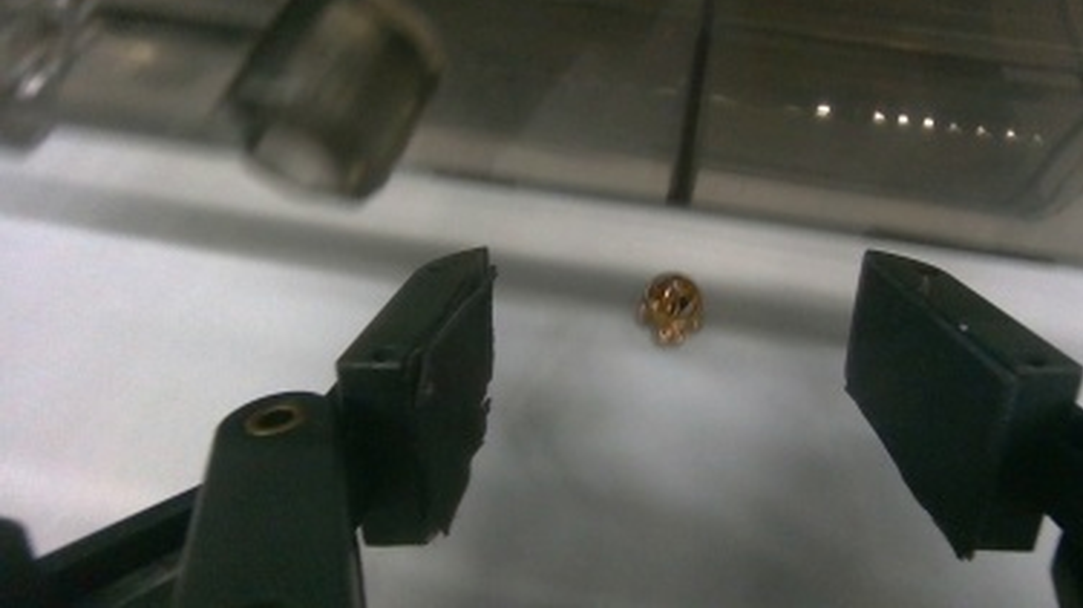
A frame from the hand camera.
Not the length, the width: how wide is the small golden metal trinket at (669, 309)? 1.2 cm.
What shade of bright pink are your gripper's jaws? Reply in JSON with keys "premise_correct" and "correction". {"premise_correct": false, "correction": "The gripper's jaws are not bright pink; they are a dark, nearly black colour."}
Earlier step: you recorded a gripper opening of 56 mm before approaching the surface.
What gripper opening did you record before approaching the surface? The recorded gripper opening was 56 mm.
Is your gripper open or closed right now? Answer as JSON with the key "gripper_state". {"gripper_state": "open"}
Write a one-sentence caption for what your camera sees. A small shiny golden object sits on a pale surface, framed by the two jaws of a robot gripper.
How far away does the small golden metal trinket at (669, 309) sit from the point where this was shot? 12.1 cm.
